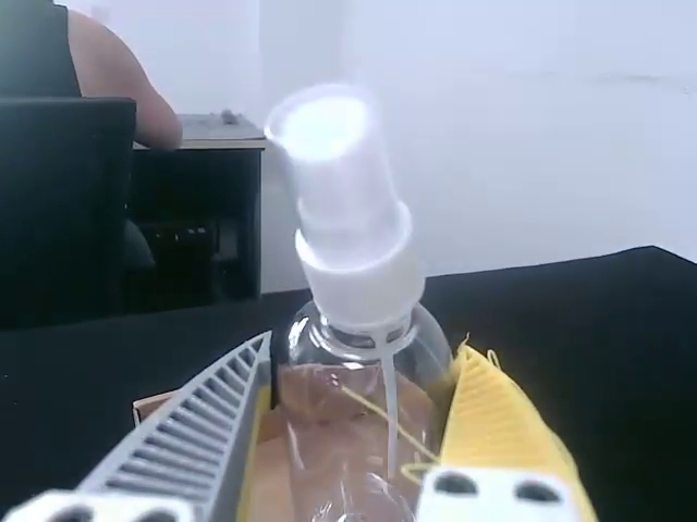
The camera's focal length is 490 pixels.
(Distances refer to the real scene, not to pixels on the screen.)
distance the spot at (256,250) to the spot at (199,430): 176.1 centimetres.
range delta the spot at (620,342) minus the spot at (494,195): -55.3 centimetres.
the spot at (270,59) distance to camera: 180.3 centimetres.
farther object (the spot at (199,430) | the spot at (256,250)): The spot at (256,250).
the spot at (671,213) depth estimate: 71.6 centimetres.
